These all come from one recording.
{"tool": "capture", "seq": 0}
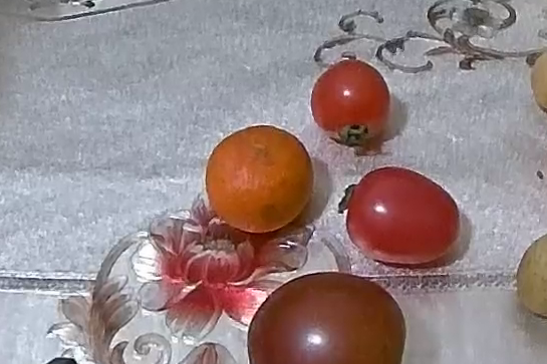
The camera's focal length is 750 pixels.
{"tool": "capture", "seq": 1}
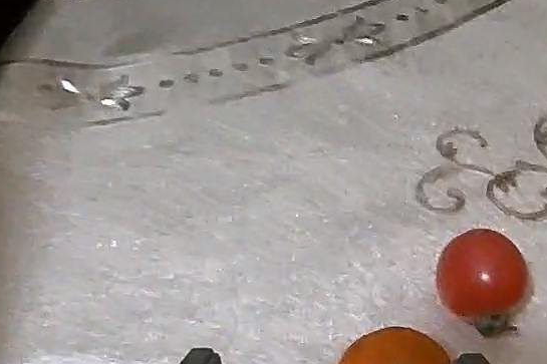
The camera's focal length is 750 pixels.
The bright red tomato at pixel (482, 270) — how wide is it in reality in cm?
I'd put it at 3.0 cm.

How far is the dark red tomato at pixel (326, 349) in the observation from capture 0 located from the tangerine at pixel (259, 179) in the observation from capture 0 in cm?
Best guess: 6.8 cm.

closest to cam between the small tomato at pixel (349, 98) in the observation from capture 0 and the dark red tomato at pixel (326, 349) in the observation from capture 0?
Should be the dark red tomato.

